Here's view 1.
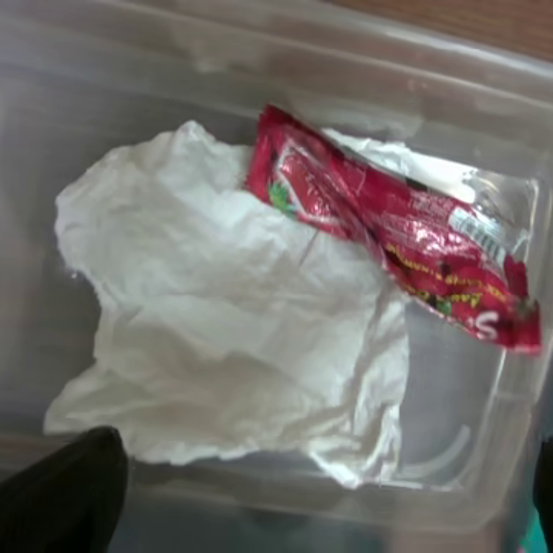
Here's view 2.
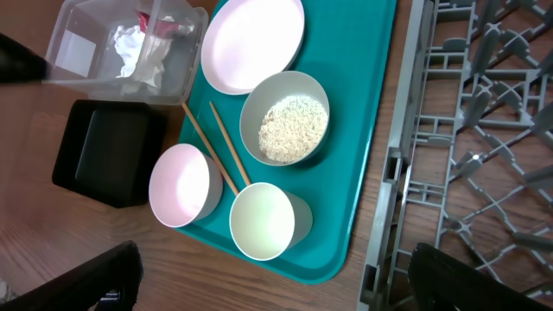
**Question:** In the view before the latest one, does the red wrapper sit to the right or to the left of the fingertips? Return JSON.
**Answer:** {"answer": "right"}

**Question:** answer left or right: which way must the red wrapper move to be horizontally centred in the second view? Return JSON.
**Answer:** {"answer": "right"}

